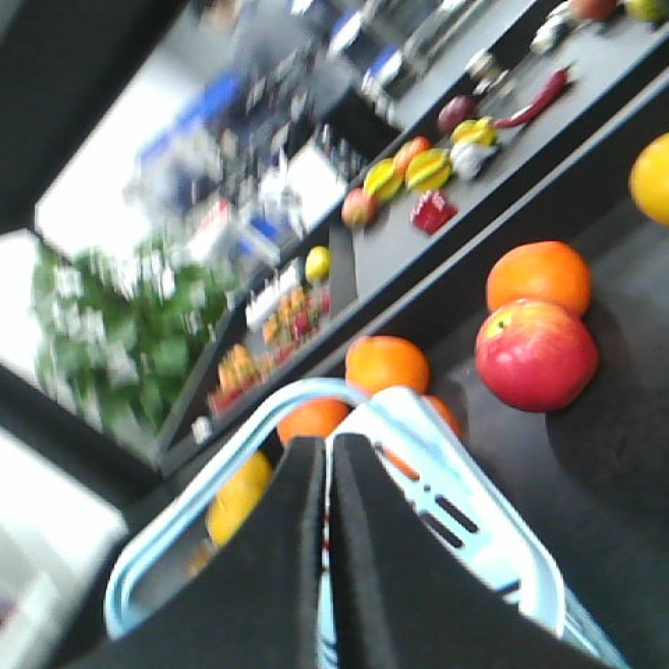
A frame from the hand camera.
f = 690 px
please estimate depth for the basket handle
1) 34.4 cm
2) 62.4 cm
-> 1
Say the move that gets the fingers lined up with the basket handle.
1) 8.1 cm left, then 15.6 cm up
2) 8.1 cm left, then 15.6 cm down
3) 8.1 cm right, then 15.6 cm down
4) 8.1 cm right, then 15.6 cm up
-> 2
